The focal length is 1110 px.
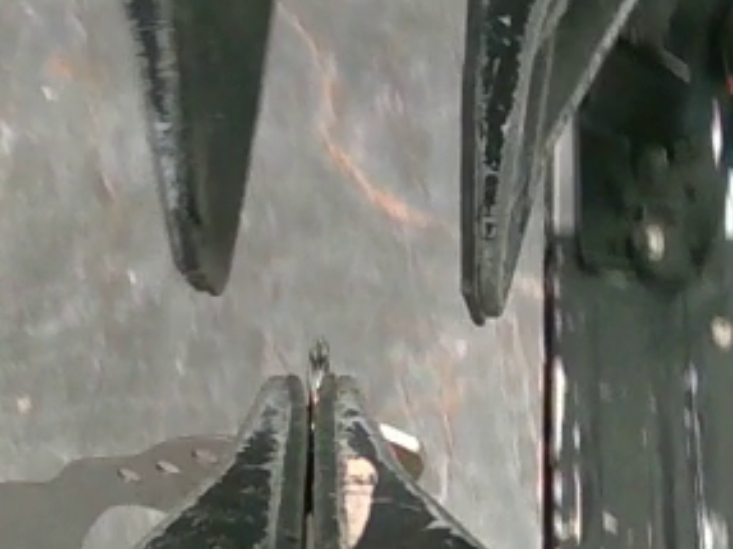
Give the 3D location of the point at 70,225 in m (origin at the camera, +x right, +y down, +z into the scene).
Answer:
(-0.144, -0.023, 0.530)

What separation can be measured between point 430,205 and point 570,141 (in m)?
0.082

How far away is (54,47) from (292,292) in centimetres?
21.2

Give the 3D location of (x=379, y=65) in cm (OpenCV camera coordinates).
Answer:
(0.6, -11.5, 60.9)

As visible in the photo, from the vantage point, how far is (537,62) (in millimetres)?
157

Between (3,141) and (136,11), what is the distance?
1.418 ft

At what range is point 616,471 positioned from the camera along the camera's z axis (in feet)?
1.540

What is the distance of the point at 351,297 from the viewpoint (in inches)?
20.29

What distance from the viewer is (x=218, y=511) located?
0.098 m

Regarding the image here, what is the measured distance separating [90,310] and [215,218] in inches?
13.60

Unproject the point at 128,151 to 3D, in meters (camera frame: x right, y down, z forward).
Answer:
(-0.122, -0.063, 0.561)

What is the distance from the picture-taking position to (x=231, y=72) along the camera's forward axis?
6.97 inches

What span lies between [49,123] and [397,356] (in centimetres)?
22.4

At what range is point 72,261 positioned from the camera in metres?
0.518

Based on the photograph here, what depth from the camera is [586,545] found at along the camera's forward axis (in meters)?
0.450

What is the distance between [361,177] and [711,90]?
0.172 m

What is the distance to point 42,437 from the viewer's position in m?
0.464

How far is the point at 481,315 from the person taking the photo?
16.6 cm
